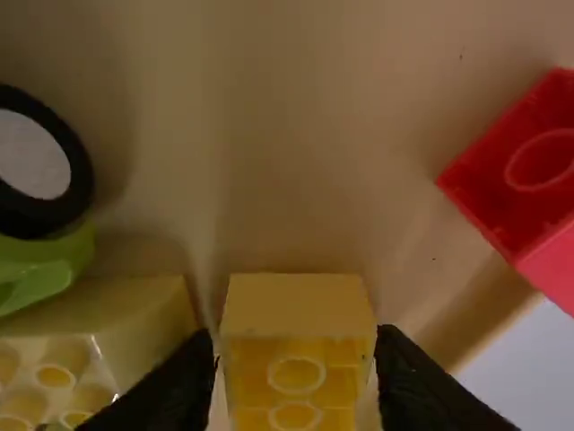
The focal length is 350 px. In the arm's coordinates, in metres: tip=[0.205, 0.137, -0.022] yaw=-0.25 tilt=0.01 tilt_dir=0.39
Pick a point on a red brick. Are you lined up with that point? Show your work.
Red brick: pixel (516, 171)
Going straight down, the gripper lands at: (296, 346)
Gap right in the picture ≈ 0.038 m
Gap up in the picture ≈ 0.053 m
Picture right, in the arm's axes = (cos(yaw), sin(yaw)) = (cos(-0.25), sin(-0.25)) = (0.969, -0.247)
Picture up, in the arm's axes = (-sin(yaw), cos(yaw)) = (0.247, 0.969)
Move = gap right × picture right + gap up × picture up = 0.038 × (0.969, -0.247) + 0.053 × (0.247, 0.969) = (0.050, 0.042) m
Goal = tip + move = (0.205, 0.137) + (0.050, 0.042) = (0.255, 0.179) m
Length of the move = √(0.050² + 0.042²) = 0.065 m
Lined up (within 0.02 m)? 0.065 ≥ 0.02, so no
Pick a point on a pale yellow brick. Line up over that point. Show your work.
Pale yellow brick: pixel (91, 333)
Going straight down, the gripper lands at: (296, 346)
Gap right in the picture ≈ -0.039 m
Gap up in the picture ≈ 0.023 m
Picture right, in the arm's axes = (cos(yaw), sin(yaw)) = (cos(-0.25), sin(-0.25)) = (0.969, -0.247)
Picture up, in the arm's axes = (-sin(yaw), cos(yaw)) = (0.247, 0.969)
Move = gap right × picture right + gap up × picture up = -0.039 × (0.969, -0.247) + 0.023 × (0.247, 0.969) = (-0.032, 0.032) m
Goal = tip + move = (0.205, 0.137) + (-0.032, 0.032) = (0.173, 0.169) m
Length of the move = √((-0.032)² + 0.032²) = 0.045 m
Lined up already (within 0.02 m)? 0.045 ≥ 0.02, so no
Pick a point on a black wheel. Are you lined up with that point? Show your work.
Black wheel: pixel (77, 189)
Going straight down, the gripper lands at: (296, 346)
Gap right in the picture ≈ -0.045 m
Gap up in the picture ≈ 0.046 m
Picture right, in the arm's axes = (cos(yaw), sin(yaw)) = (cos(-0.25), sin(-0.25)) = (0.969, -0.247)
Picture up, in the arm's axes = (-sin(yaw), cos(yaw)) = (0.247, 0.969)
Move = gap right × picture right + gap up × picture up = -0.045 × (0.969, -0.247) + 0.046 × (0.247, 0.969) = (-0.032, 0.056) m
Goal = tip + move = (0.205, 0.137) + (-0.032, 0.056) = (0.173, 0.193) m
Length of the move = √((-0.032)² + 0.056²) = 0.064 m
Lined up (within 0.02 m)? 0.064 ≥ 0.02, so no
